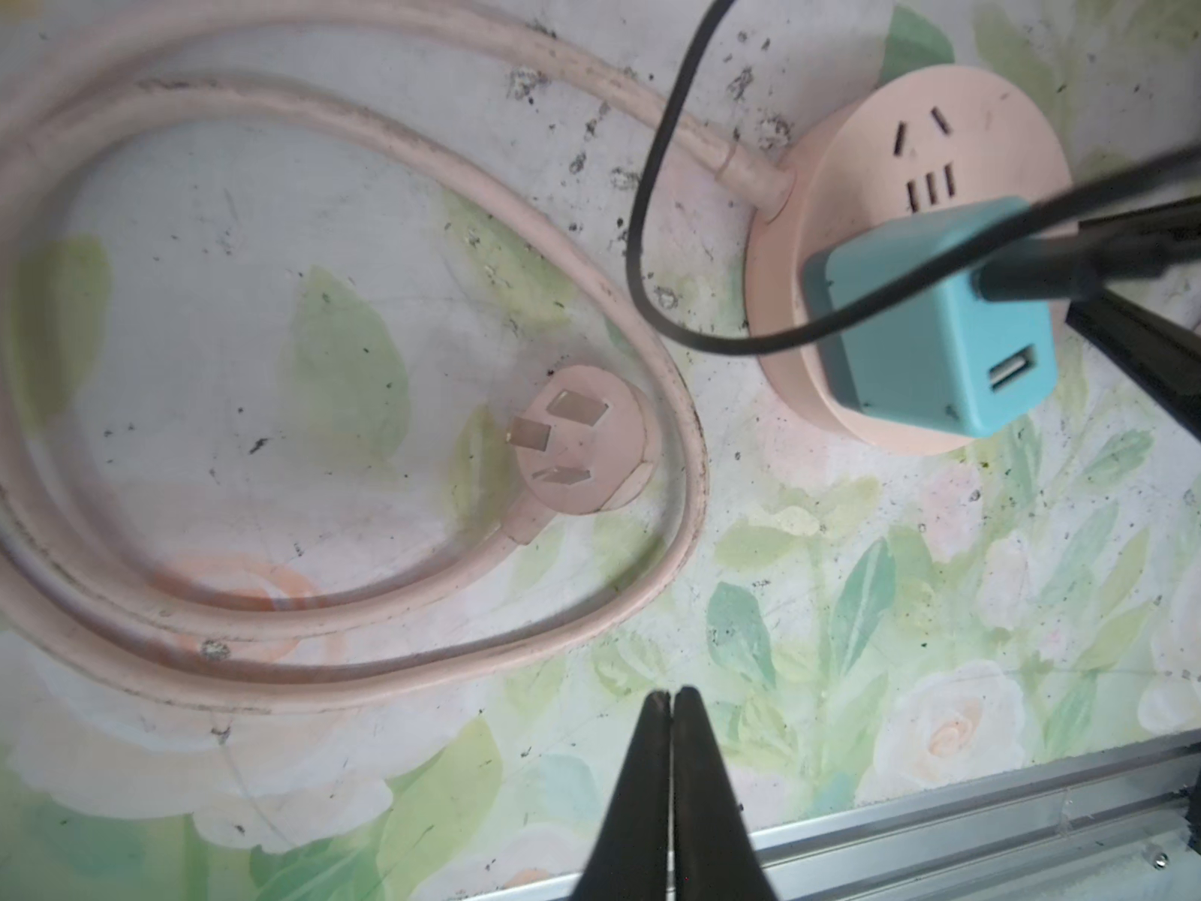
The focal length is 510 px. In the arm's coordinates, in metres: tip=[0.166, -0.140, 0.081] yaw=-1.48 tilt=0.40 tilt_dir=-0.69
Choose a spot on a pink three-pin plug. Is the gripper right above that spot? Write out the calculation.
Pink three-pin plug: at (581, 441)
Going straight down, the gripper lands at: (604, 561)
Offset right in the image ≈ -0.010 m
Offset up in the image ≈ 0.044 m
Image right, in the arm's axes = (cos(yaw), sin(yaw)) = (cos(-1.48), sin(-1.48)) = (0.091, -0.996)
Image up, in the arm's axes = (-sin(yaw), cos(yaw)) = (0.996, 0.091)
Move = offset right × image right + offset up × image up = -0.010 × (0.091, -0.996) + 0.044 × (0.996, 0.091) = (0.043, 0.014) m
Target = tip + move = (0.166, -0.140) + (0.043, 0.014) = (0.209, -0.126) m
Length of the move = √(0.043² + 0.014²) = 0.045 m
Lined up (within 0.02 m)? 0.045 ≥ 0.02, so no
